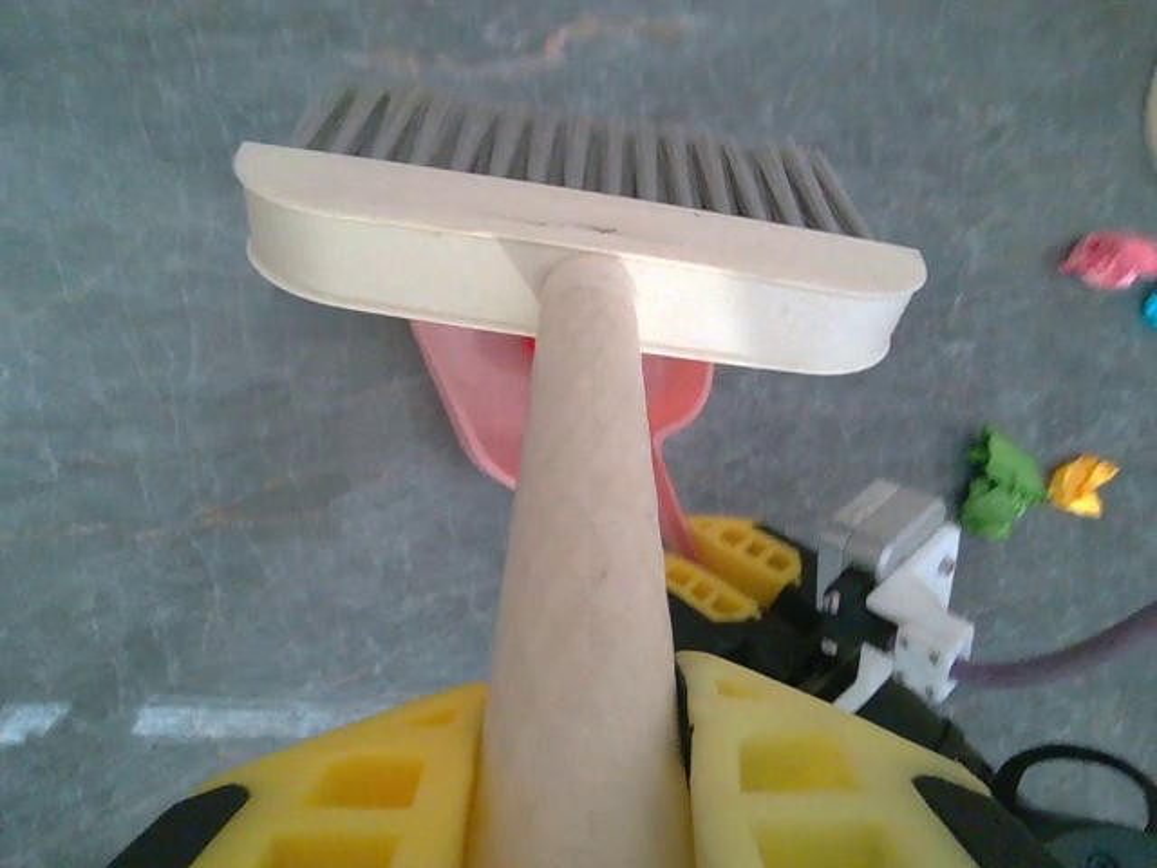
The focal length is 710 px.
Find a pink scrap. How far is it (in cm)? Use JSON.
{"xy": [1110, 261], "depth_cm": 48.1}
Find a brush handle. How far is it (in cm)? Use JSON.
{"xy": [581, 776], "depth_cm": 6.8}
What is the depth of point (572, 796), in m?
0.067
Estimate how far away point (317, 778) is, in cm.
7.2
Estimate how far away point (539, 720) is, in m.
0.073
